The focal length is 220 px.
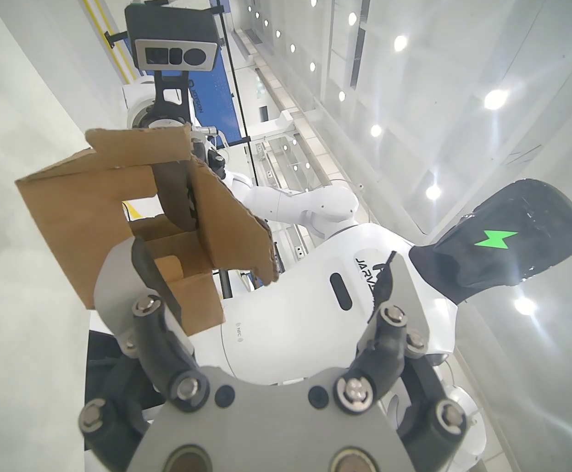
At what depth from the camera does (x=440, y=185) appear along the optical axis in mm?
3851

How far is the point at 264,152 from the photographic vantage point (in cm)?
629.5

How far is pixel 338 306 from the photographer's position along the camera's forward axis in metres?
0.389

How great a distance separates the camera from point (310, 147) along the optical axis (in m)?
5.838

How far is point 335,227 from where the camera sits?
557 mm

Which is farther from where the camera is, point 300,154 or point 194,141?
point 300,154

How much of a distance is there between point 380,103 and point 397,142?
0.827m

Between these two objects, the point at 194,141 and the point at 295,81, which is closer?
the point at 194,141

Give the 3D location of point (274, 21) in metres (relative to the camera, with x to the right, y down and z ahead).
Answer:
(-0.311, -5.851, 5.805)

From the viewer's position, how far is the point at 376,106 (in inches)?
170.94

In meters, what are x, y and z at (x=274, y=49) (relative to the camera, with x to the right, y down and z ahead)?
(-0.306, -5.352, 6.189)

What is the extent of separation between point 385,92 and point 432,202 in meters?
2.199

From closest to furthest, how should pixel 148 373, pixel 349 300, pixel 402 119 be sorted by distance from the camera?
pixel 148 373 < pixel 349 300 < pixel 402 119

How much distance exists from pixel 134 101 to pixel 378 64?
5.080 m

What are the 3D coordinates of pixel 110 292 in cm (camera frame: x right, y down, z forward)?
(-6.5, 2.1, 7.5)

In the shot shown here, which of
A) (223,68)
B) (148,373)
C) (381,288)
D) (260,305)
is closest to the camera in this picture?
(148,373)

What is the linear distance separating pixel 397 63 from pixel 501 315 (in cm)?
433.3

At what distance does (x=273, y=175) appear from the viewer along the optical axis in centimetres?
619.5

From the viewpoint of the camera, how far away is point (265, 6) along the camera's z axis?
227.25 inches

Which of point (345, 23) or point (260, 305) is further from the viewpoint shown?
point (345, 23)

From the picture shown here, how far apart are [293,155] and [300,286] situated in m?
6.371

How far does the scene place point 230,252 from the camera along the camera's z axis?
0.128 meters

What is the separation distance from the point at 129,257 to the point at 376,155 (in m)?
5.367
